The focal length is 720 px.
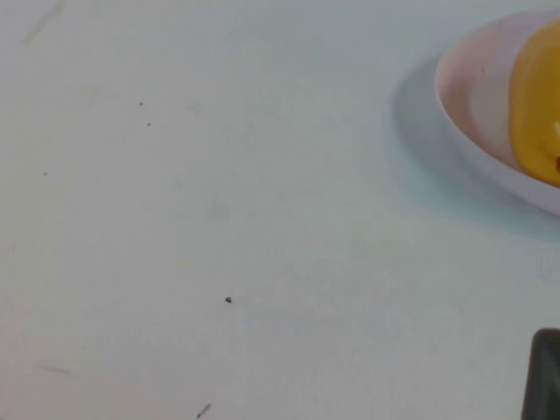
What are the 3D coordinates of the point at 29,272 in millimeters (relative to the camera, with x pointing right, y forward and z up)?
(-102, 303, -26)

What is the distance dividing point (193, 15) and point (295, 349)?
0.283 m

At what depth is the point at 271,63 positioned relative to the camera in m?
0.428

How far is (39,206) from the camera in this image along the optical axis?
0.335 meters

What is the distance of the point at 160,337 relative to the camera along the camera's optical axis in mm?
273

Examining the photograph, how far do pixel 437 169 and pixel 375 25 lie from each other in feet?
0.490

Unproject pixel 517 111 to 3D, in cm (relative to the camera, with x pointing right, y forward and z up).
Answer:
(10.4, 31.8, 4.3)

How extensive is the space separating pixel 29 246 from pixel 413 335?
166mm

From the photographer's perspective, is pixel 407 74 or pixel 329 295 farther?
pixel 407 74

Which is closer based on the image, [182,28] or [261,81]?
[261,81]

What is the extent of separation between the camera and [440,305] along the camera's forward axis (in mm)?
280

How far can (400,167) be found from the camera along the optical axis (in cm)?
34.7

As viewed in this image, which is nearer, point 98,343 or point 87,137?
point 98,343

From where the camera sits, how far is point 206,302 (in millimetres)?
286

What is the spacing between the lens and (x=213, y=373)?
25.9cm

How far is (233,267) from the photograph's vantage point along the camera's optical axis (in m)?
0.300

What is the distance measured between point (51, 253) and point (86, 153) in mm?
71

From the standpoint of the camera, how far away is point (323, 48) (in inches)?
17.28

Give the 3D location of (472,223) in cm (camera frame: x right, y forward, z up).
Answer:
(8.4, 31.5, -0.6)

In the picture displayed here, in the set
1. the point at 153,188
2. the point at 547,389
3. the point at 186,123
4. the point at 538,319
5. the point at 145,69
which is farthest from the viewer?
the point at 145,69

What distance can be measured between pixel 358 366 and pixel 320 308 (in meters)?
0.031

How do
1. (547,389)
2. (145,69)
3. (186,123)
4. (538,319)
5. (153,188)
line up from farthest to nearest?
(145,69) → (186,123) → (153,188) → (538,319) → (547,389)

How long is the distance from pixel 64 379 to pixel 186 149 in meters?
0.141
